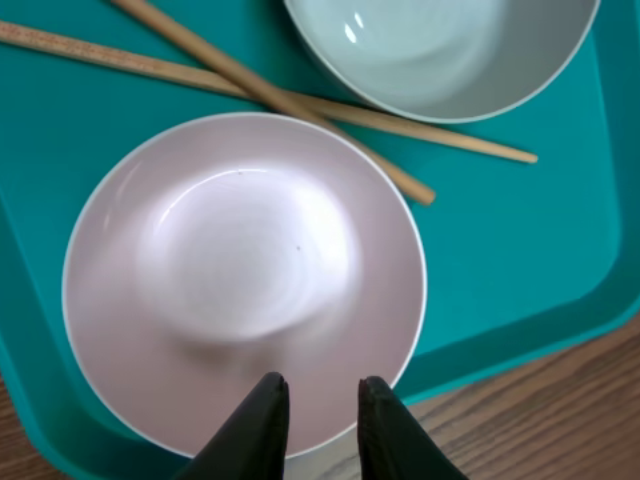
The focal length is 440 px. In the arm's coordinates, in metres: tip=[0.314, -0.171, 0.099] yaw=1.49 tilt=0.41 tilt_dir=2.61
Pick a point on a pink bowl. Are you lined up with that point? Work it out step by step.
Pink bowl: pixel (246, 262)
Spot straight below the gripper: (283, 301)
Error right in the picture ≈ -0.015 m
Error up in the picture ≈ 0.018 m
Picture right, in the arm's axes = (cos(yaw), sin(yaw)) = (cos(1.49), sin(1.49)) = (0.081, 0.997)
Picture up, in the arm's axes = (-sin(yaw), cos(yaw)) = (-0.997, 0.081)
Move = error right × picture right + error up × picture up = -0.015 × (0.081, 0.997) + 0.018 × (-0.997, 0.081) = (-0.019, -0.013) m
New position = tip + move = (0.314, -0.171) + (-0.019, -0.013) = (0.295, -0.184) m
Distance to move = √((-0.019)² + (-0.013)²) = 0.023 m
Lined up (within 0.02 m)? 0.023 ≥ 0.02, so no
